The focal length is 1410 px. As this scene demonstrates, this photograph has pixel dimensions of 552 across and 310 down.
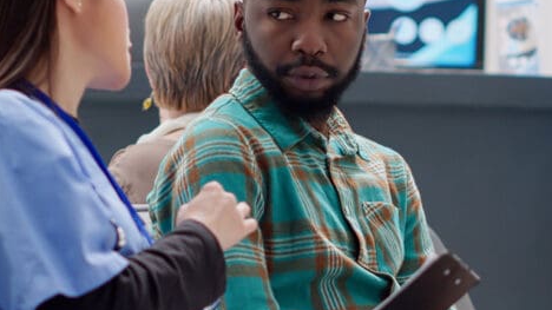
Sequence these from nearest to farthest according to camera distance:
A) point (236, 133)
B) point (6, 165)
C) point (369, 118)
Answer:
point (6, 165)
point (236, 133)
point (369, 118)

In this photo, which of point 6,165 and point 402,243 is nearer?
point 6,165

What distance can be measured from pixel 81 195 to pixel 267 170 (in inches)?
11.0

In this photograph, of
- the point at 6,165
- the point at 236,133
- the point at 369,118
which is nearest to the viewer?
the point at 6,165

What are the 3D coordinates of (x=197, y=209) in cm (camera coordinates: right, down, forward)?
(-7, 5, 134)

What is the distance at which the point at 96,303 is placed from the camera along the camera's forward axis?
1.23 meters

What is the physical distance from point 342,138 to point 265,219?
0.17 metres

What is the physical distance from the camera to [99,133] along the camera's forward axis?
3131mm

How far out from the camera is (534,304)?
317 cm

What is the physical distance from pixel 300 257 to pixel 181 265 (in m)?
0.23

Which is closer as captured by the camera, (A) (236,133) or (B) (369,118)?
(A) (236,133)

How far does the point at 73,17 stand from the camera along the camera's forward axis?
1434 millimetres

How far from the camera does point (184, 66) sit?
2.20m

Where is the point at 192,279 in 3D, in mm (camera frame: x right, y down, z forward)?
(-75, 114, 1285)

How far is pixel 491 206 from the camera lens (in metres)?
3.12

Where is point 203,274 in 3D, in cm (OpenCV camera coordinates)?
(-7, 11, 129)

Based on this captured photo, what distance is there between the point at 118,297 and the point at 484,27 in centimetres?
333

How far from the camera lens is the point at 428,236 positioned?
174cm

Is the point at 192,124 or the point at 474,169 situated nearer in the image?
the point at 192,124

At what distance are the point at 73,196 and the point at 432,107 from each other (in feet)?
6.17

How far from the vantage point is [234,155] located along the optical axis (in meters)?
1.47

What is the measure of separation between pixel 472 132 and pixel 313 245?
5.48 feet

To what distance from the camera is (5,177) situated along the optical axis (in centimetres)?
125
